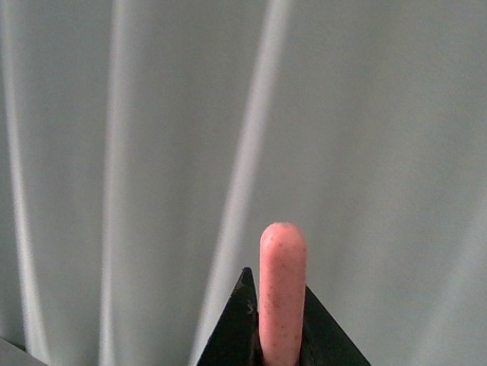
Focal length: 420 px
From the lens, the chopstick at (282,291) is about 7.3 cm away.
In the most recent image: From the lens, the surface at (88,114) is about 43.6 cm away.
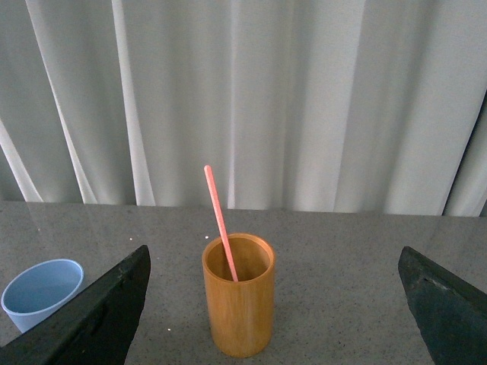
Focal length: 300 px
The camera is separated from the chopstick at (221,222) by 36.0 cm.
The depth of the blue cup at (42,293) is 37.0 cm.
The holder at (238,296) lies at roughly 31.4 cm from the camera.
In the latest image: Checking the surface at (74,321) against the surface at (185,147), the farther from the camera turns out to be the surface at (185,147).
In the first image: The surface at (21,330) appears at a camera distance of 63.1 cm.
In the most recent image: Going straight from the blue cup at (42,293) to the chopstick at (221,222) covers 23.8 cm.
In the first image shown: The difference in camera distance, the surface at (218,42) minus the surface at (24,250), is -16.2 cm.
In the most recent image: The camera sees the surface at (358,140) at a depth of 56.2 cm.
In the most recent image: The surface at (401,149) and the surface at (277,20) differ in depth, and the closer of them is the surface at (277,20).
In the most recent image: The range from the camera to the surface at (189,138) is 60.3 cm.
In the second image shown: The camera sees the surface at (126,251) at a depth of 54.1 cm.
